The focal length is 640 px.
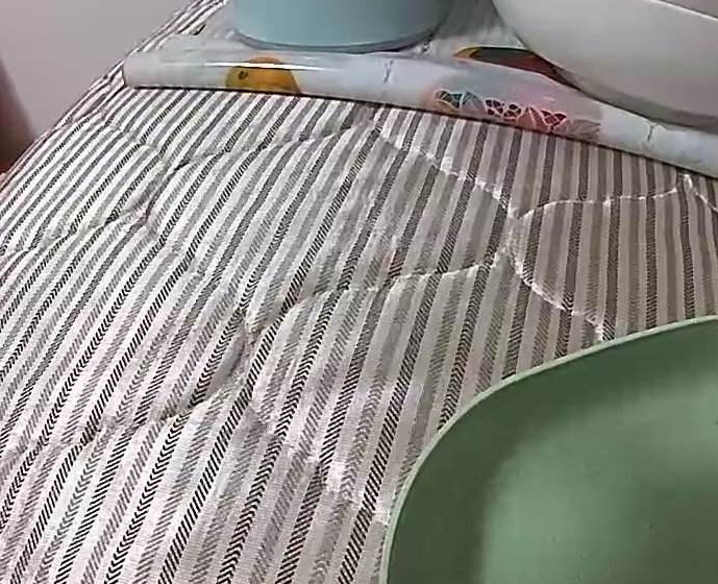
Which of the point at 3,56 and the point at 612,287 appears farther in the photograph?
the point at 3,56

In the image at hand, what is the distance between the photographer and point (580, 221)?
0.821 ft

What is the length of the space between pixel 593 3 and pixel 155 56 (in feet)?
0.74

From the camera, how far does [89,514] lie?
0.562 feet

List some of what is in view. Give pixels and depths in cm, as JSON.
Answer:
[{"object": "green square plate", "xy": [677, 548], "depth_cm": 13.3}]

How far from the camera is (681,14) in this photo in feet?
0.73

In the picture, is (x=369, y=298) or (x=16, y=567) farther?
(x=369, y=298)

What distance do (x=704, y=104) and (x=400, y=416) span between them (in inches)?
8.14

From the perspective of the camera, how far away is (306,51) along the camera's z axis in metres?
0.35

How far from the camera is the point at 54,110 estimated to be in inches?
23.57

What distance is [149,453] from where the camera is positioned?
0.18 metres

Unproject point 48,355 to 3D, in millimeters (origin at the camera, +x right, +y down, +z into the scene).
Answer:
(-113, 18, 215)

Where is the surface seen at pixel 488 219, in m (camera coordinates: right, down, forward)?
(0.050, -0.030, 0.251)

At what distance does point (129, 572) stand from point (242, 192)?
0.530 ft

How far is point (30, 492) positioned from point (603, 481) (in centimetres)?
16.9

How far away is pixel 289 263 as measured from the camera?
23.7 centimetres

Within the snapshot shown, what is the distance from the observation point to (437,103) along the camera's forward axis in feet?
0.97

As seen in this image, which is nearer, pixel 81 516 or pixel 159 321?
pixel 81 516
